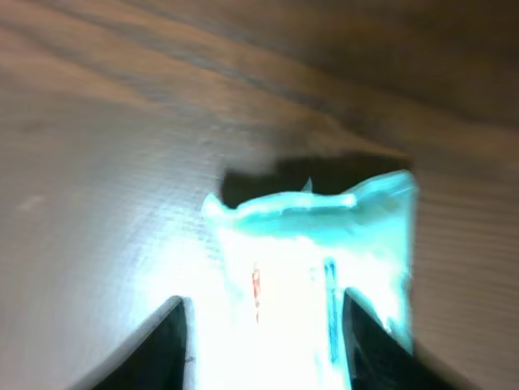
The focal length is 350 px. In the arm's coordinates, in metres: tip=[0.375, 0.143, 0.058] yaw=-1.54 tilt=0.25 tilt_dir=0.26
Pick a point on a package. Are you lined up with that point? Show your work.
Package: pixel (313, 244)
Spot straight below the gripper: (262, 260)
Offset right in the picture: about 0.019 m
Offset up in the picture: about 0.009 m
Picture right, in the arm's axes = (cos(yaw), sin(yaw)) = (cos(-1.54), sin(-1.54)) = (0.031, -1.000)
Picture up, in the arm's axes = (-sin(yaw), cos(yaw)) = (1.000, 0.031)
Move = offset right * picture right + offset up * picture up = 0.019 * (0.031, -1.000) + 0.009 * (1.000, 0.031) = (0.010, -0.019) m
New position = tip + move = (0.375, 0.143) + (0.010, -0.019) = (0.385, 0.124) m
Length of the move = sqrt(0.010^2 + (-0.019)^2) = 0.021 m
Lined up (within 0.02 m)? 0.021 >= 0.02, so no
